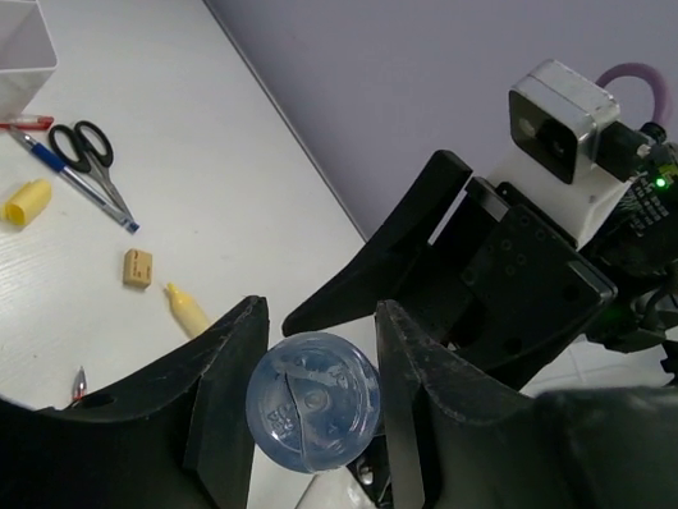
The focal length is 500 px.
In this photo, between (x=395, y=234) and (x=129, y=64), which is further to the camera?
(x=129, y=64)

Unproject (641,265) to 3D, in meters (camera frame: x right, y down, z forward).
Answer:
(0.160, 0.006, 0.261)

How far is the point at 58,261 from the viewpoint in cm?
41.7

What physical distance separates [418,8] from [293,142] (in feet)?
0.883

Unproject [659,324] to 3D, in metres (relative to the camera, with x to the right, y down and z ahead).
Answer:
(0.210, 0.046, 0.324)

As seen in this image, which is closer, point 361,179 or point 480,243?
point 480,243

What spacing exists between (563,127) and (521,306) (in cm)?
7.6

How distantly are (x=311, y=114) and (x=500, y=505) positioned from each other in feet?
2.755

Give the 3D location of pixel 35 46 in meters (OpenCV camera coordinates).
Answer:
(-0.255, -0.174, 0.416)

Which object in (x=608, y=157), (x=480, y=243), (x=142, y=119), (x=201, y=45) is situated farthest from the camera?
(x=201, y=45)

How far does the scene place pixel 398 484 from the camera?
10.1 centimetres

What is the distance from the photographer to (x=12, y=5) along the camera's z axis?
15.26 inches

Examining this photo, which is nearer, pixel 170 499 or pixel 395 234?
pixel 170 499

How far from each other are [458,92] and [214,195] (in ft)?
1.288

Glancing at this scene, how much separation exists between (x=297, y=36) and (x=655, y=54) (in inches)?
20.07

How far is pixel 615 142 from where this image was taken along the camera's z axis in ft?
0.652

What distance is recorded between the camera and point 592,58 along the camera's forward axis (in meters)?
0.650

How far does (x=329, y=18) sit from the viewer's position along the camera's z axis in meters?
0.772

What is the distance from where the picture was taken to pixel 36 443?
0.045m

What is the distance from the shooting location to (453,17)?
70.2 centimetres

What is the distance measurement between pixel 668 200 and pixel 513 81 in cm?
51.4

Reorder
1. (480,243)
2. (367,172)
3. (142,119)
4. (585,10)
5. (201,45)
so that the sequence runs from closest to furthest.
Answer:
1. (480,243)
2. (142,119)
3. (585,10)
4. (201,45)
5. (367,172)

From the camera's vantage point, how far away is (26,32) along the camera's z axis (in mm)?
413
